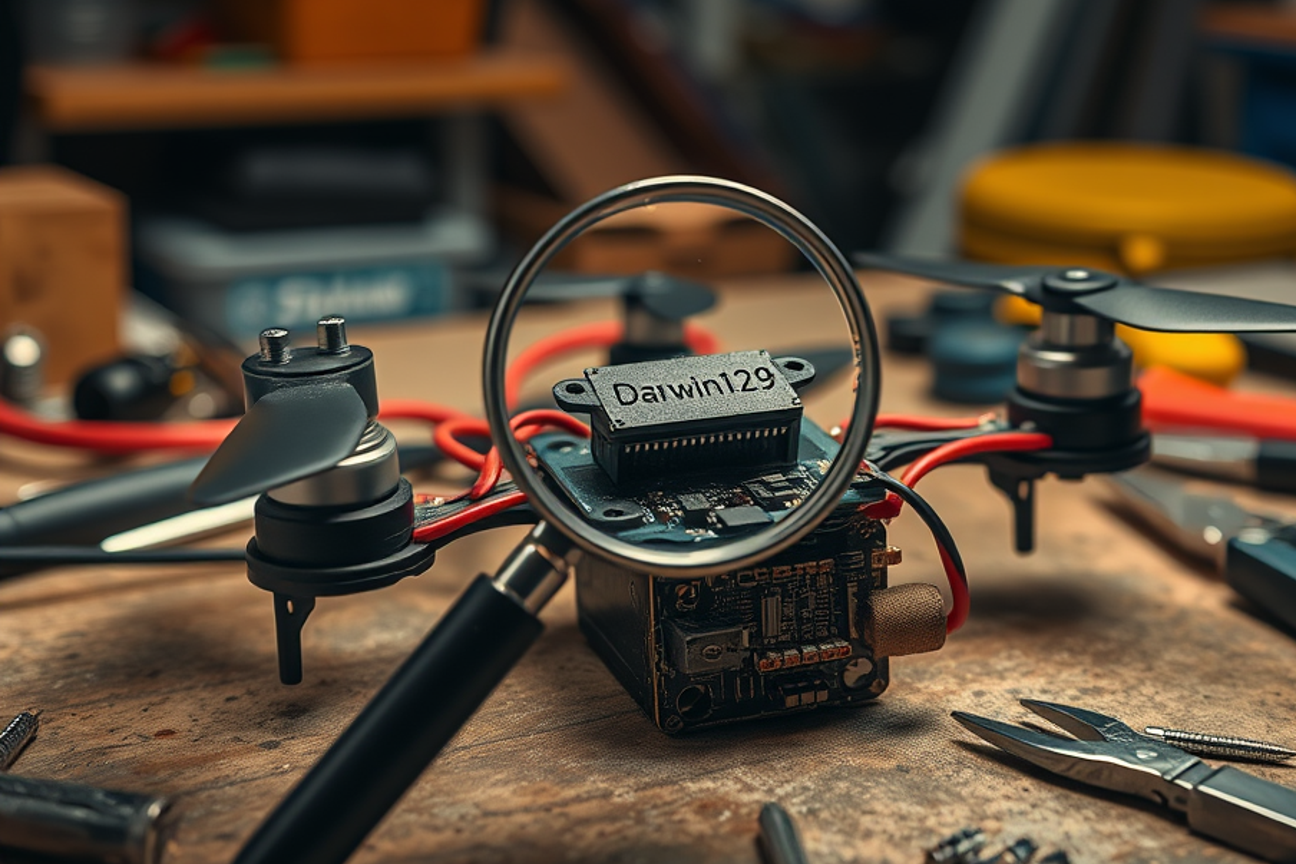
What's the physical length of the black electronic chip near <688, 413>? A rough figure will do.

Maybe 4 cm.

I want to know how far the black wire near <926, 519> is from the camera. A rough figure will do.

39 cm.

